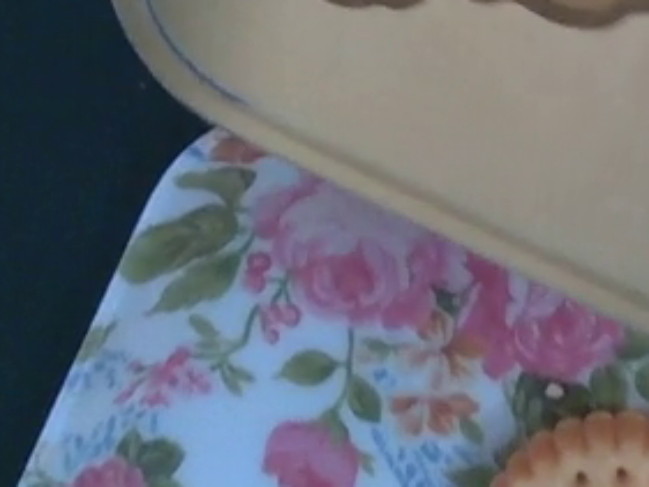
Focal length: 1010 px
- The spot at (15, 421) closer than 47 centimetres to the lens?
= Yes.
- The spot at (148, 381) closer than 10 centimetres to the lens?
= No.
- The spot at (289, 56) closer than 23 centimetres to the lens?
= Yes.
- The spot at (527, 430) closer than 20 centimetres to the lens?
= Yes.
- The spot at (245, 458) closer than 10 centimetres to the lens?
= No.
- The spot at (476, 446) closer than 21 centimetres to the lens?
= Yes.
